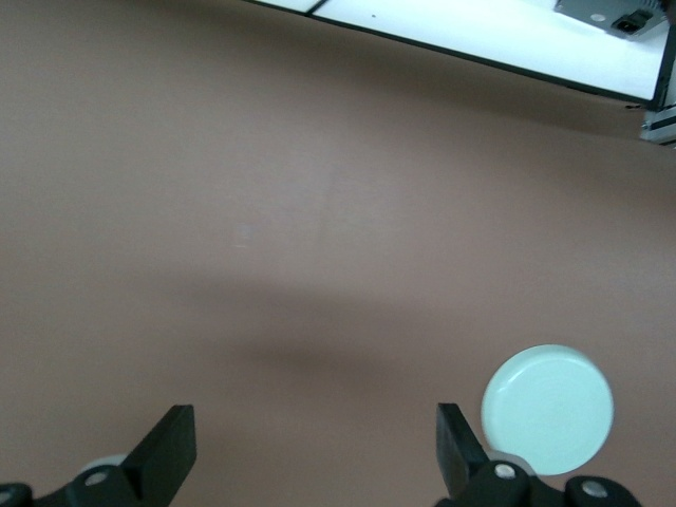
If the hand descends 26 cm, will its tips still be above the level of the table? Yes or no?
Yes.
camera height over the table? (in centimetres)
Around 52.5 cm.
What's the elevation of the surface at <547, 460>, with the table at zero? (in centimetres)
Around 1.5 cm.
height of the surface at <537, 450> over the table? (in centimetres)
Around 1.6 cm.
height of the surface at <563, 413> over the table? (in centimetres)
Around 1.8 cm.
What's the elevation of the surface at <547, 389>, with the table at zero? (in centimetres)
Around 1.8 cm.
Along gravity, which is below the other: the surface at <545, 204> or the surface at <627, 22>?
The surface at <545, 204>.
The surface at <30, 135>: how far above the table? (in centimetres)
Around 0.0 cm.
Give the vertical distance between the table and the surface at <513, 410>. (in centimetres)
Around 1.6 cm.
